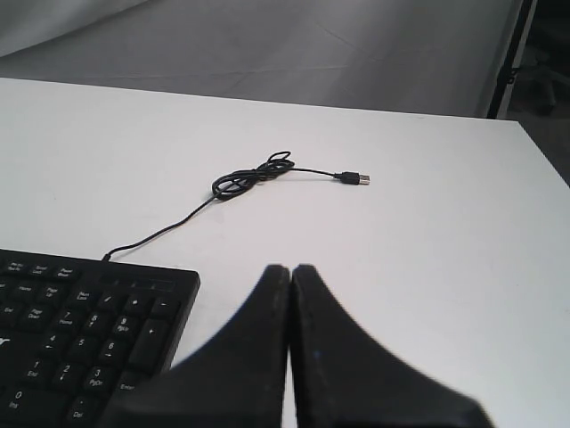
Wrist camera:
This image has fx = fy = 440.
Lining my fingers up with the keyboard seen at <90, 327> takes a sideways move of 13 centimetres left.
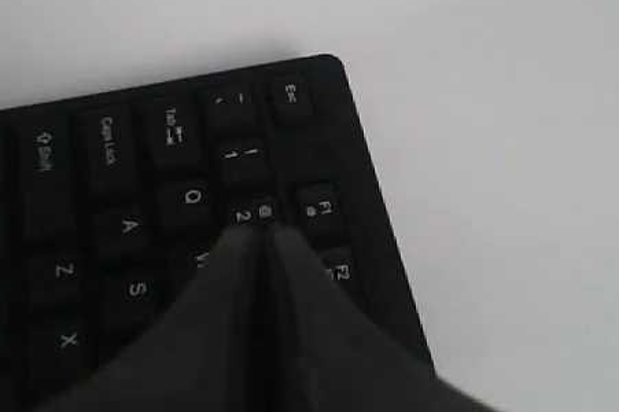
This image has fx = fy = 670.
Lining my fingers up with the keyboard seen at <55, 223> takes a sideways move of 6 centimetres left.
